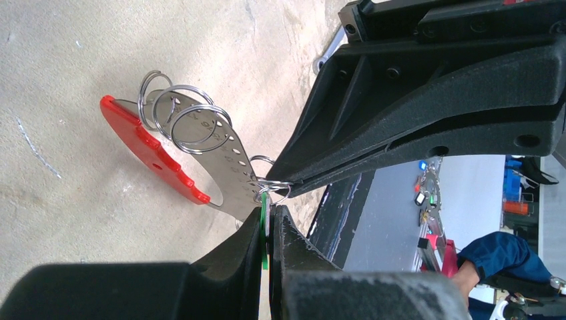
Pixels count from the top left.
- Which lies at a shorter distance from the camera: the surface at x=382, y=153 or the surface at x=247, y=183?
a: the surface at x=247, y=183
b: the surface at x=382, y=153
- b
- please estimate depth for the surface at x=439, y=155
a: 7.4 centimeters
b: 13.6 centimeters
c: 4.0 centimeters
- b
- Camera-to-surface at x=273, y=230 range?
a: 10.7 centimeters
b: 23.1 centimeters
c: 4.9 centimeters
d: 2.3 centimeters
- a
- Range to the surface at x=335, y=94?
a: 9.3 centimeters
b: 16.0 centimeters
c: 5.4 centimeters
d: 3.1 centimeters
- b
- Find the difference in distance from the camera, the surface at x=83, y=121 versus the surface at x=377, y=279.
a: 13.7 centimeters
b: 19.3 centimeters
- a
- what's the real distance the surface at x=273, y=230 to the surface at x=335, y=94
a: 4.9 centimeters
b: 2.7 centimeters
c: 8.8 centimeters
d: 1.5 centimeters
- c
